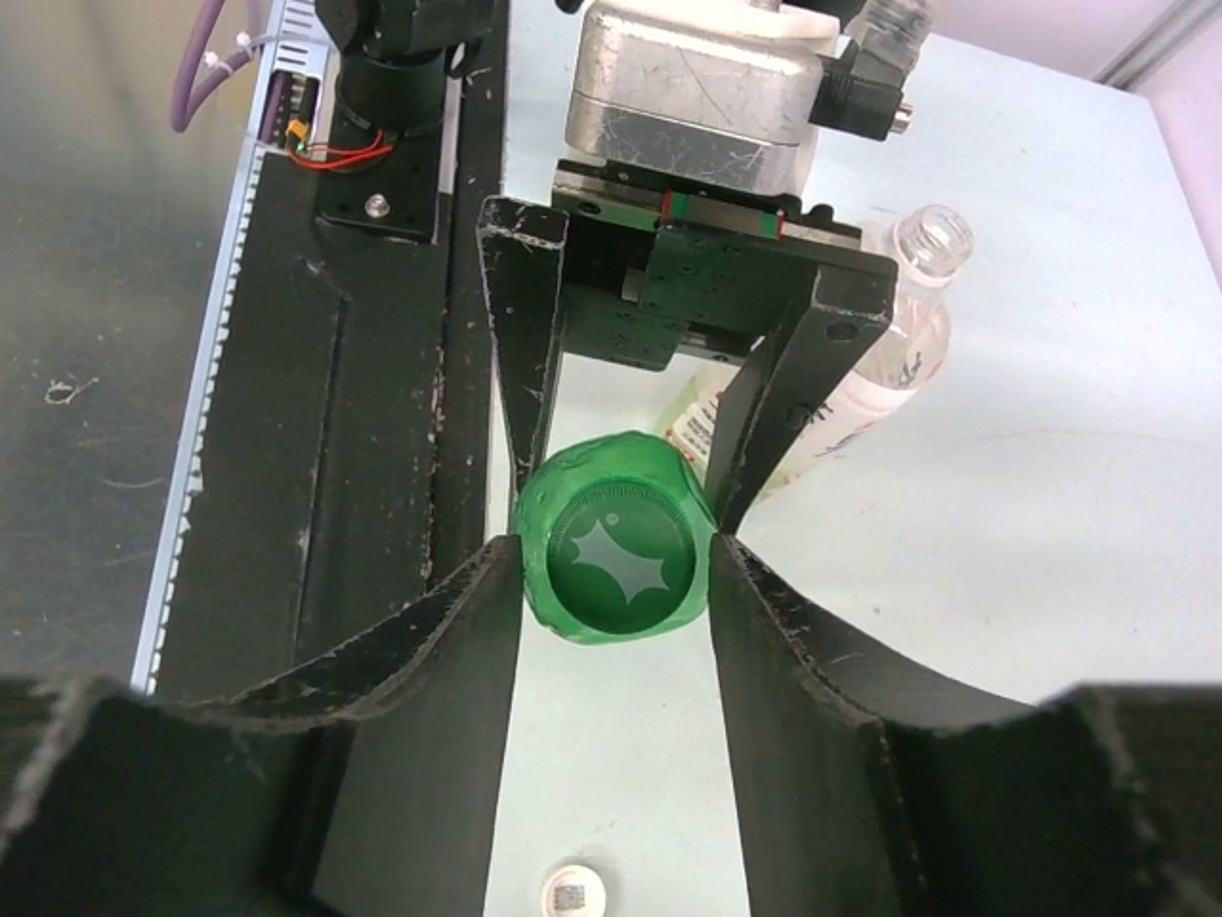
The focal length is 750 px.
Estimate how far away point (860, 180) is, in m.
0.62
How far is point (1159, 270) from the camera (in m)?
0.70
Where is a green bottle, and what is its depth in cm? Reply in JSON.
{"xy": [611, 545], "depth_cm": 17.4}
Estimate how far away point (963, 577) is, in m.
0.50
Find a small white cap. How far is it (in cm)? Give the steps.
Position in the image: (575, 891)
Opposite edges: (543, 890), (604, 890)
Apparent size = 604 - 543 = 61 px
Real size: about 3.0 cm
Depth = focal length * real size / apparent size = 750 * 3.0 / 61 = 36.9 cm
